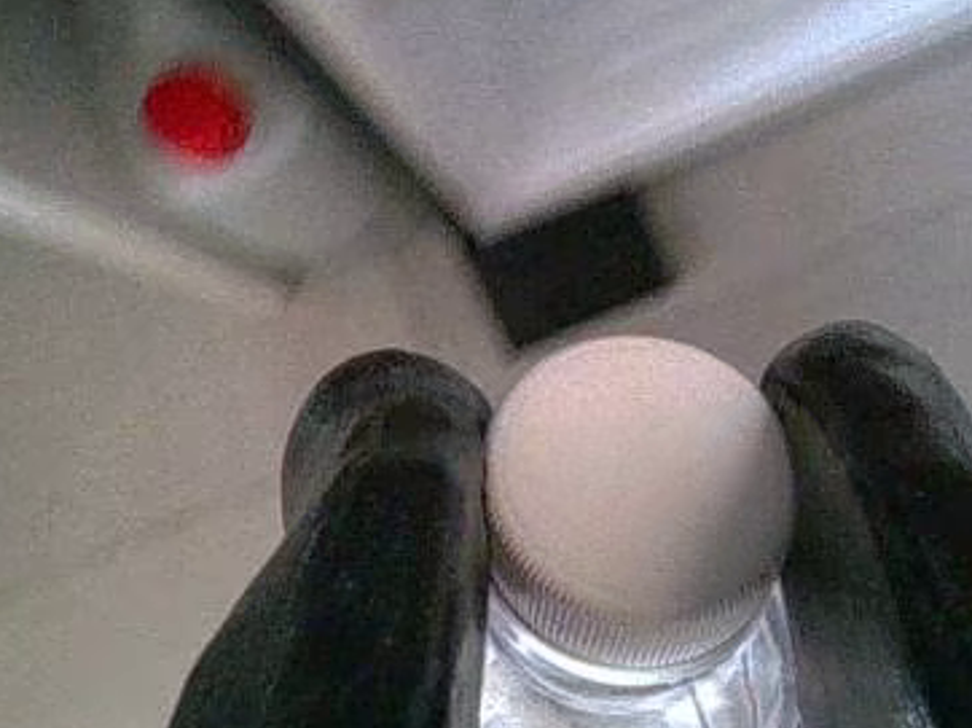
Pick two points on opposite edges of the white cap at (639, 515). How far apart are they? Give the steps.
Physical size: about 2.7 cm
Edge pixels: (639, 337), (639, 664)
Size in pixels = 664 - 337 = 327 px
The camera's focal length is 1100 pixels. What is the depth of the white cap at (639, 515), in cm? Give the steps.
Depth = focal length * physical size / size in pixels = 1100 * 2.7 / 327 = 9.1 cm
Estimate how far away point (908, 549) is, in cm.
6.9
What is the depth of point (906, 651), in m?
0.065
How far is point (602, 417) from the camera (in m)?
0.091
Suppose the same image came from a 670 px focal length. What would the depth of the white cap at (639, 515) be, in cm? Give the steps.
Depth = focal length * physical size / size in pixels = 670 * 2.7 / 327 = 5.5 cm
